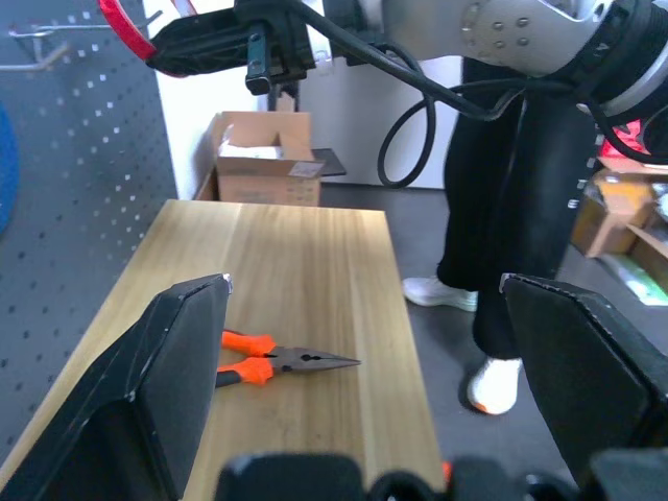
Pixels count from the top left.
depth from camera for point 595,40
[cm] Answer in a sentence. I'd estimate 22.8cm.
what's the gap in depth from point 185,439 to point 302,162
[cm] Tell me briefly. 98.7cm, approximately.
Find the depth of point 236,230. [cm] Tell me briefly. Somewhere near 50.4cm.
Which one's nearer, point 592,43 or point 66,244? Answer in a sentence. The closer one is point 592,43.
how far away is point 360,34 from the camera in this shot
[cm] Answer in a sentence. I'd estimate 23.1cm.
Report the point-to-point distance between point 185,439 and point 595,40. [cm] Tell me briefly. Just about 27.8cm.
